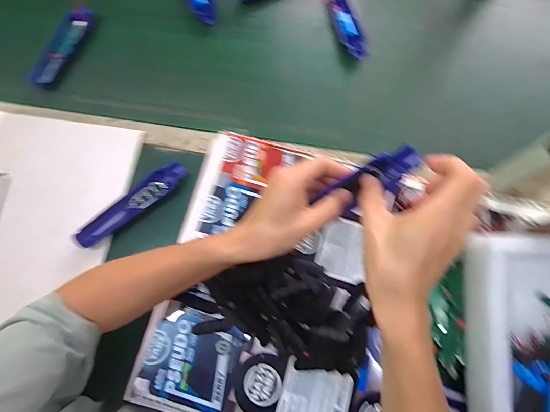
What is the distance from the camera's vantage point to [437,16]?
2.002 ft

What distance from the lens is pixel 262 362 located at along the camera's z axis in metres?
0.403

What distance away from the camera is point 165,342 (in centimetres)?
40.8

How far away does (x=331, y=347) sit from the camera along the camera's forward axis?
38.1 cm

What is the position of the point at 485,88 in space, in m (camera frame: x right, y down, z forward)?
(0.401, -0.224, 0.596)

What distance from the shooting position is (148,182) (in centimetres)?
47.0

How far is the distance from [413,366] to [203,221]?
31.2 cm

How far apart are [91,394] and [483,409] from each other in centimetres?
45.5

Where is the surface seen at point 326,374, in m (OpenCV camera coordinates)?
(0.063, 0.207, 0.391)

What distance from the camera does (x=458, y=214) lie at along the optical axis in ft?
0.810

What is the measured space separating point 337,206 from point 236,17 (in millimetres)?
452

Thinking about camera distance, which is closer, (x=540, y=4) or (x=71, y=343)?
(x=71, y=343)

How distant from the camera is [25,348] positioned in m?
0.290

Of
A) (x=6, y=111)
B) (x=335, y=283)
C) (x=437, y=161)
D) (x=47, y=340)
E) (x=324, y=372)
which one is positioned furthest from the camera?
(x=6, y=111)

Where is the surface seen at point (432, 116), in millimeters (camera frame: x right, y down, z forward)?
(302, -172, 604)

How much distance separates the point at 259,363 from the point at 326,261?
6.13 inches

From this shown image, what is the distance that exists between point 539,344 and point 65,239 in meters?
0.641

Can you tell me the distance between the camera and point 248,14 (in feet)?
1.911

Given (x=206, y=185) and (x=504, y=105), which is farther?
(x=504, y=105)

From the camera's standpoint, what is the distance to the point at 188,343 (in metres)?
0.412

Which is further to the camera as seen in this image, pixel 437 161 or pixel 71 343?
pixel 71 343

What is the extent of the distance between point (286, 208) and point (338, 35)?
1.339 ft

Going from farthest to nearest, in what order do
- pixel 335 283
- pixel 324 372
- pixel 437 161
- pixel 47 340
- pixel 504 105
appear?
pixel 504 105 > pixel 335 283 > pixel 324 372 > pixel 47 340 > pixel 437 161
